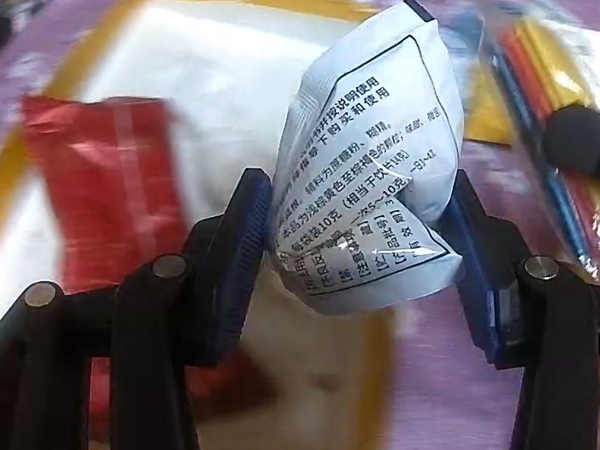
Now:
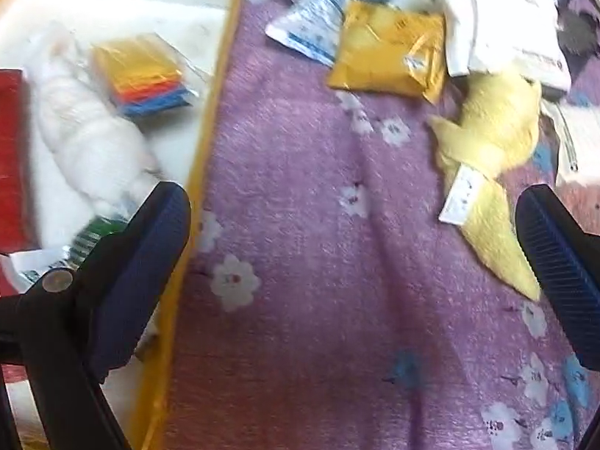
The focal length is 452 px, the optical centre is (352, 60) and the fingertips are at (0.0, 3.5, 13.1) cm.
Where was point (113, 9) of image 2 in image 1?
[247, 43]
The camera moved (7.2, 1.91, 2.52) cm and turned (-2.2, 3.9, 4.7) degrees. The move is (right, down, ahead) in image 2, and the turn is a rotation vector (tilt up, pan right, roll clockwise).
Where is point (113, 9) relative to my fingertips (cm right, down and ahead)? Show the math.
In image 1: (247, 43)
Lens distortion: too large to triangulate
Estimated depth ~ 29.2 cm
Right of the camera ~ -17.2 cm
Down from the camera ~ -3.7 cm
Offset = (right, down, depth) - fingertips = (-17.2, -3.7, 29.2) - (0.0, 3.5, 13.1) = (-17.2, -7.2, 16.1) cm
Between the fingers? no
